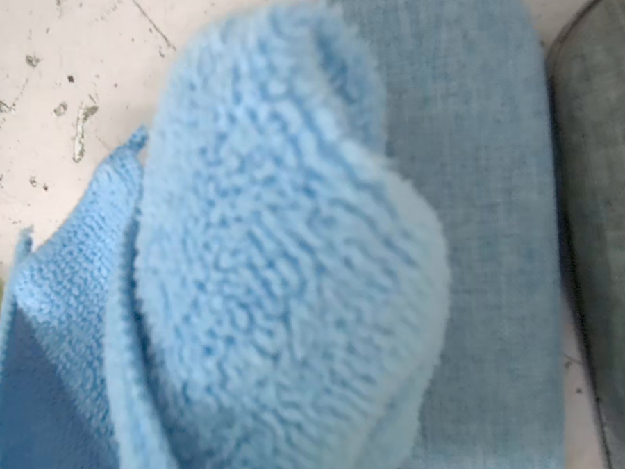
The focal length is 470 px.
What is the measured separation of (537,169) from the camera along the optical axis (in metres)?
0.113

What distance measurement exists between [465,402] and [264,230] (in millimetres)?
83

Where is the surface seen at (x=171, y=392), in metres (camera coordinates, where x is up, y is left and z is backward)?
(-0.021, 0.020, -0.062)

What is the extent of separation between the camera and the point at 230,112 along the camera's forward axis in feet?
0.203

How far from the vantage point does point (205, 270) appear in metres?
0.061

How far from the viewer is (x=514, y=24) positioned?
111mm

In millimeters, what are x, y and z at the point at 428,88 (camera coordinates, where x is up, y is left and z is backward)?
(29, -24, -112)

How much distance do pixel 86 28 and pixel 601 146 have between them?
0.154 m

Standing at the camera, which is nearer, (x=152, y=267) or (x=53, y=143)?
(x=152, y=267)

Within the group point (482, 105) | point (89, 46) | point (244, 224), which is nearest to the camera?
point (244, 224)

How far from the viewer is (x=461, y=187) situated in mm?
114

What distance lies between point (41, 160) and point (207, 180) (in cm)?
14.4

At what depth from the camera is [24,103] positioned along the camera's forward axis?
16.6cm

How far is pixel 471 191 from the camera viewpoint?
4.46 inches

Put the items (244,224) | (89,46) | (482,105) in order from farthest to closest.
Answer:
(89,46)
(482,105)
(244,224)

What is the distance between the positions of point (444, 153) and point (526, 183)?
1.7 cm

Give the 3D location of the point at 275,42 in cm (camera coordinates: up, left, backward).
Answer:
(2.3, 0.5, -6.2)

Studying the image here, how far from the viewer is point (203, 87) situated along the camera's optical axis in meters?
0.063

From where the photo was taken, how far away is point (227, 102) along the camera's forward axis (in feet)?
0.203

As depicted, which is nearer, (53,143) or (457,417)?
(457,417)

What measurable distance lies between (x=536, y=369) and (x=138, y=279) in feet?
0.308

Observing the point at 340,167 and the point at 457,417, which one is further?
the point at 457,417

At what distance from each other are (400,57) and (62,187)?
131 mm
